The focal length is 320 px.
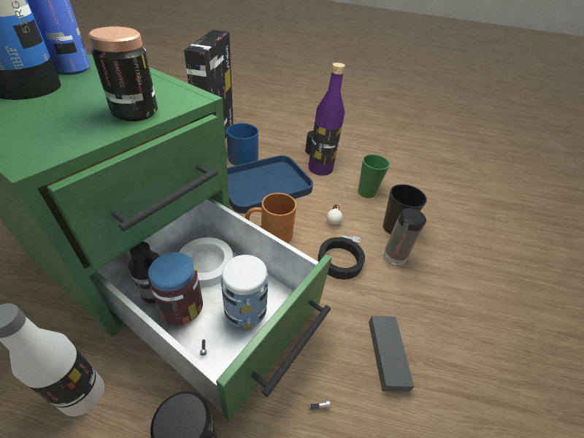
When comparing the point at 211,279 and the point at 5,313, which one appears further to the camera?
the point at 211,279

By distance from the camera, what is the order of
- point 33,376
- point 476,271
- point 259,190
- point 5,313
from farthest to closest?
point 259,190 > point 476,271 > point 33,376 > point 5,313

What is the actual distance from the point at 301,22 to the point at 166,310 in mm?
2352

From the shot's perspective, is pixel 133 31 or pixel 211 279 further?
pixel 211 279

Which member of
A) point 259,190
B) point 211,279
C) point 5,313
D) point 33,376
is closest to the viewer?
point 5,313

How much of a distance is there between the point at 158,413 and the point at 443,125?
131.2 cm

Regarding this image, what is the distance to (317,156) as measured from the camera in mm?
912

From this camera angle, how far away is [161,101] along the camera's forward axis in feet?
1.581

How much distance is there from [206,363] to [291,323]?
0.156 m

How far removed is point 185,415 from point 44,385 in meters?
0.177

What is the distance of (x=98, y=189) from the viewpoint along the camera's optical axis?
39.1cm

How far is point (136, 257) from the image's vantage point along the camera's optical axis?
51.1 cm

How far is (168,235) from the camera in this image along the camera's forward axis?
2.037 ft

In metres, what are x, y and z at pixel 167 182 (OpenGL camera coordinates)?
(-0.186, 0.054, -0.479)

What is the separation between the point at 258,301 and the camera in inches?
20.41

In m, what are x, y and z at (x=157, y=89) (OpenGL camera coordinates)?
(-0.215, 0.207, -0.512)

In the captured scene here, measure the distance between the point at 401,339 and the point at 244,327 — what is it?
279mm

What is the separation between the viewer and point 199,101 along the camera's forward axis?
0.493 m

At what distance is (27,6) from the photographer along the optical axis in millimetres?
417

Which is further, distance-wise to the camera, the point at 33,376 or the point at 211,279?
the point at 211,279

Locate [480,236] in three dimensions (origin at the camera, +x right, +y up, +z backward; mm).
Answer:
(482, -46, -818)

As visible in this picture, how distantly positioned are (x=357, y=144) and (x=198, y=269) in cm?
71.5

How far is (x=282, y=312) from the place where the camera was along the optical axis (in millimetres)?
442
